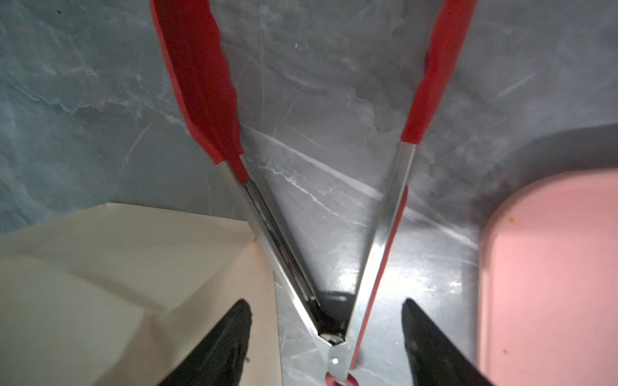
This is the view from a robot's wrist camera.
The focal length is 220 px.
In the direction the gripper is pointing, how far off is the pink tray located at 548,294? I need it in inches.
0.3 in.
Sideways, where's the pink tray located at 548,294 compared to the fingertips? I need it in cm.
11.0 cm right.
